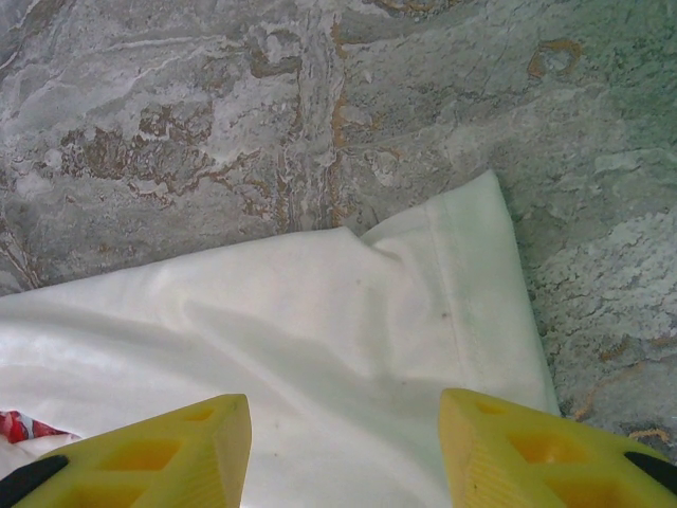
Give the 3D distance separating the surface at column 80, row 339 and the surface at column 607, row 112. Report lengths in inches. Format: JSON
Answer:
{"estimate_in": 10.5}
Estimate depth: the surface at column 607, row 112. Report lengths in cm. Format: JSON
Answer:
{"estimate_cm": 12.0}
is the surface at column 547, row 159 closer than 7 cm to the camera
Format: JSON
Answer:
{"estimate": false}
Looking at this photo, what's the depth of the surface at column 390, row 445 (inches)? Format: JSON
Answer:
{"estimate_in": 5.6}
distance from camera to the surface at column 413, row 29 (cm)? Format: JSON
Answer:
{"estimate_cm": 14.2}
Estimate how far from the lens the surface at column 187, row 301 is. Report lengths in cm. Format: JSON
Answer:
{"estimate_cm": 21.1}
